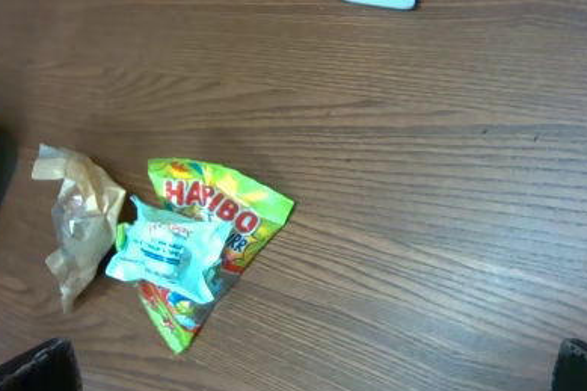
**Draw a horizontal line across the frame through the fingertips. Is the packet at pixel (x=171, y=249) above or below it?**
The packet at pixel (x=171, y=249) appears above the fingertips in the frame.

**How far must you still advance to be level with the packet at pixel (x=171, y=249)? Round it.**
29 centimetres from the fingertips.

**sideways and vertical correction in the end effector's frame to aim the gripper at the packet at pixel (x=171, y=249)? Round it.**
You'd move 12 centimetres left and 16 centimetres down.

